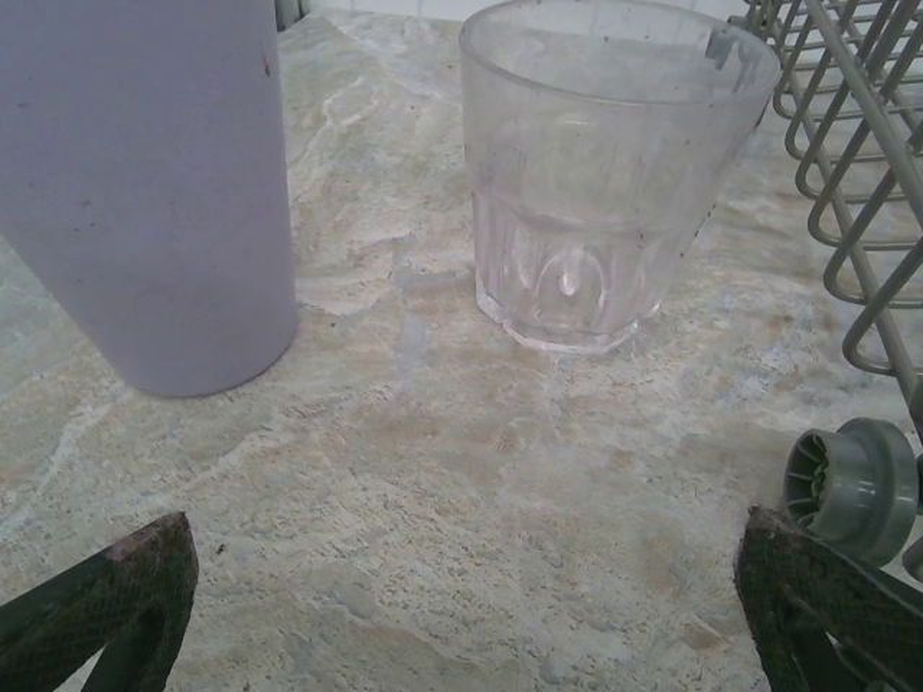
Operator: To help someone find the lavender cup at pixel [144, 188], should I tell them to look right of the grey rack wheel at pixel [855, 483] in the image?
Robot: no
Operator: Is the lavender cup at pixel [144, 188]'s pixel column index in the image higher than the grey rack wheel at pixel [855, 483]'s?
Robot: no
